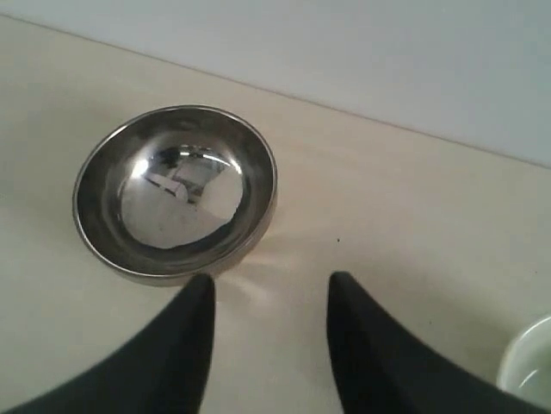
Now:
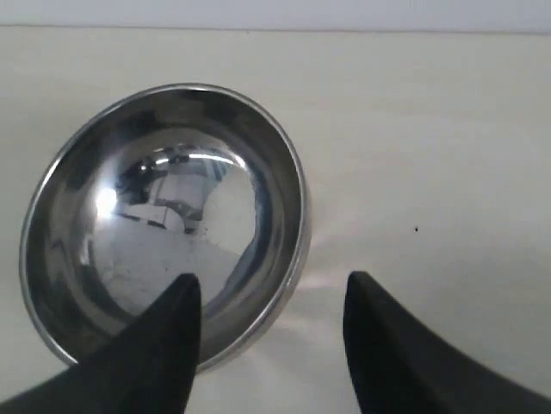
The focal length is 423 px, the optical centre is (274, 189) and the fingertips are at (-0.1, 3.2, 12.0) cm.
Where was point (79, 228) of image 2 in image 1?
[116, 180]
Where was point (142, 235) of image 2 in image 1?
[159, 196]
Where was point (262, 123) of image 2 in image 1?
[259, 146]
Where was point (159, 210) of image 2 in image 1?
[174, 183]
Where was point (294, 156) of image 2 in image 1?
[273, 168]
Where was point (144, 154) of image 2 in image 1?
[174, 145]
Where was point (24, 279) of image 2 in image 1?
[75, 201]
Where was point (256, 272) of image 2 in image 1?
[230, 234]
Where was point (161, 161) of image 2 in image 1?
[184, 153]
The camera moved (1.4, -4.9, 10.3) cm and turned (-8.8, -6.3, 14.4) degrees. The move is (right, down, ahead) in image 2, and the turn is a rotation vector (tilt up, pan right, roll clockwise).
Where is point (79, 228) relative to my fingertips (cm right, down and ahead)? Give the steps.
In image 1: (116, 180)
Lens distortion: small
With the camera's turn undone = (116, 180) rotated by (8.8, 6.3, -14.4) degrees = (160, 149)
Parallax in x = 160 − 79 = 81 px
Pixels from centre = 160 − 274 = -114 px
Depth = (focal length × move right − pixels from centre × move ahead) / parallax = (423 × 1.4 − (-114) × 10.3) / 81 = (592.2 − (-1174.2)) / 81 = 1766.4 / 81 = 21.8 cm
Right of the camera = (x − centre x) × depth / focal length = (79 − 274) × 21.8 / 423 = -10.0 cm
Down from the camera = (y − centre y) × depth / focal length = (228 − 189) × 21.8 / 423 = 2.0 cm
Offset = (right, down, depth) − fingertips = (-10.0, 2.0, 21.8) − (-0.1, 3.2, 12.0) = (-9.9, -1.2, 9.8) cm
Is that point where the fingertips would close? no
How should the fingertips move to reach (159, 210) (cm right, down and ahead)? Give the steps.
In image 1: (174, 183)
Lens distortion: small
With the camera's turn undone = (174, 183) rotated by (8.8, 6.3, -14.4) degrees = (214, 138)
Parallax in y = 138 − 210 = -72 px
Pixels from centre = 138 − 189 = -51 px
Depth = (focal length × move down − pixels from centre × move ahead) / parallax = (423 × (-4.9) − (-51) × 10.3) / (-72) = (-2072.7 − (-525.3)) / (-72) = -1547.4 / (-72) = 21.5 cm
Right of the camera = (x − centre x) × depth / focal length = (159 − 274) × 21.5 / 423 = -5.8 cm
Down from the camera = (y − centre y) × depth / focal length = (210 − 189) × 21.5 / 423 = 1.1 cm
Offset = (right, down, depth) − fingertips = (-5.8, 1.1, 21.5) − (-0.1, 3.2, 12.0) = (-5.7, -2.1, 9.5) cm
Is that point where the fingertips would close? no
